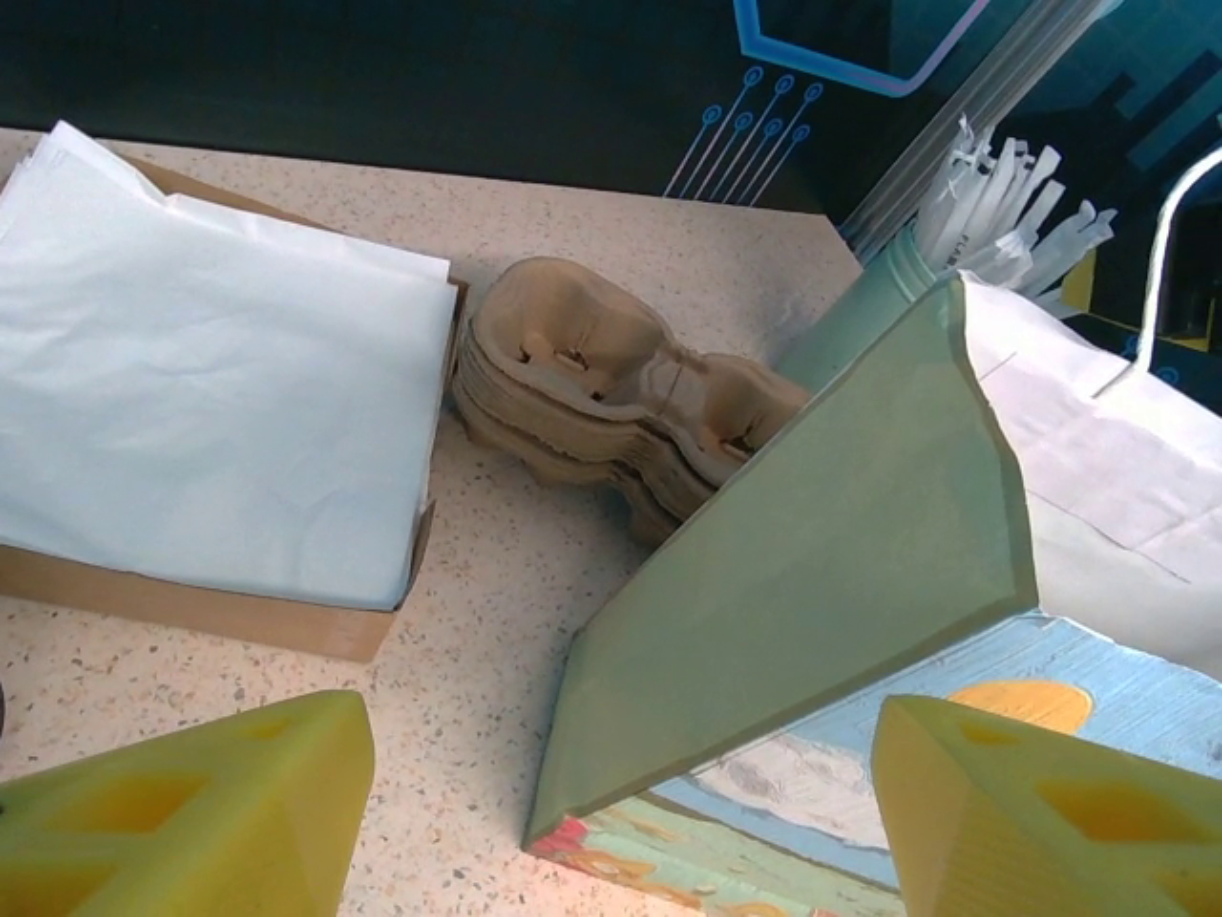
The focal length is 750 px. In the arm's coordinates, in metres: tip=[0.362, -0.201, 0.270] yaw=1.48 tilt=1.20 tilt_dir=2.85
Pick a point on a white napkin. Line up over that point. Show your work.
White napkin: pixel (222, 381)
Spot straight below the gripper: below the image
Gap right in the image ≈ -0.099 m
Gap up in the image ≈ 0.205 m
Image right, in the arm's axes = (cos(yaw), sin(yaw)) = (cos(1.48), sin(1.48)) = (0.091, 0.996)
Image up, in the arm's axes = (-sin(yaw), cos(yaw)) = (-0.996, 0.091)
Move = gap right × image right + gap up × image up = -0.099 × (0.091, 0.996) + 0.205 × (-0.996, 0.091) = (-0.213, -0.080) m
Target = tip + move = (0.362, -0.201) + (-0.213, -0.080) = (0.149, -0.281) m
Distance to move = √((-0.213)² + (-0.080)²) = 0.228 m
Lined up to begin with (within 0.02 m)? 0.228 ≥ 0.02, so no
